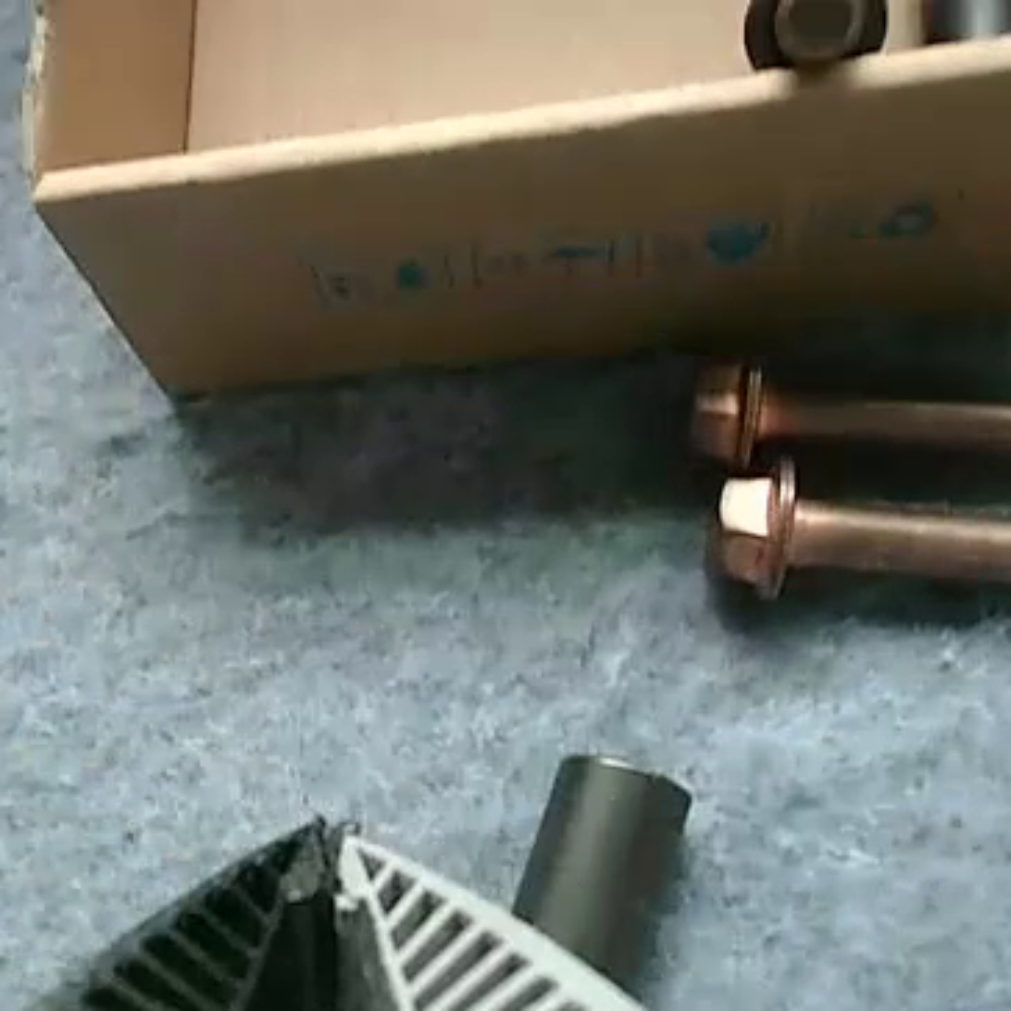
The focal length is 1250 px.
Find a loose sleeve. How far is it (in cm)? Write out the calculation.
Position in the image: (601, 862)
Edges: (534, 843), (668, 891)
Apparent size = √((668 - 534)² + (891 - 843)²) = 142 px
Actual size ≈ 1.7 cm
Distance = focal length × actual size / apparent size = 1250 × 1.7 / 142 = 15.0 cm
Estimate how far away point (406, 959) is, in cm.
10.7
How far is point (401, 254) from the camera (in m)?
0.171
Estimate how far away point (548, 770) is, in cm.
17.4
